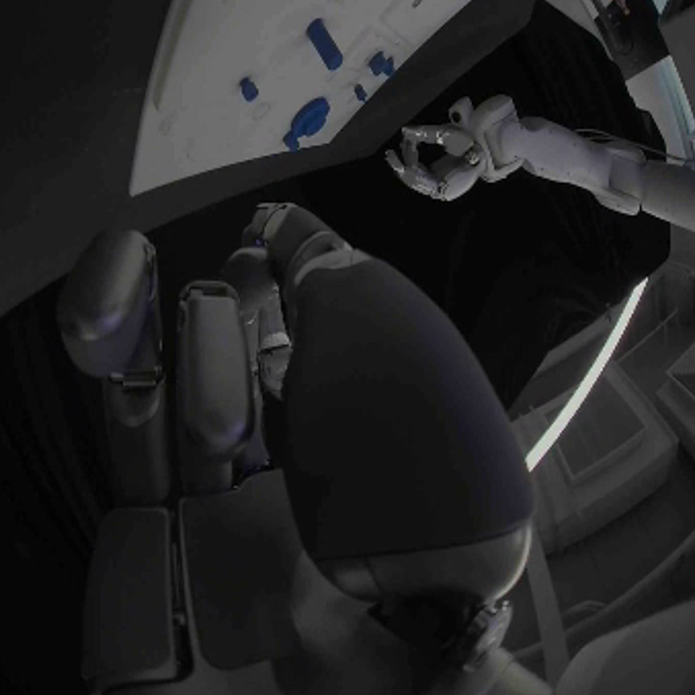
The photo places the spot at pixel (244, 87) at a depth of 168 mm.
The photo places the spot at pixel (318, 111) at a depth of 302 mm.
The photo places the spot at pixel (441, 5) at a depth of 223 mm.
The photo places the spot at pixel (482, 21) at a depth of 321 mm.
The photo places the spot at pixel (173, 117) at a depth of 156 mm.
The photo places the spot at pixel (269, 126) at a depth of 272 mm.
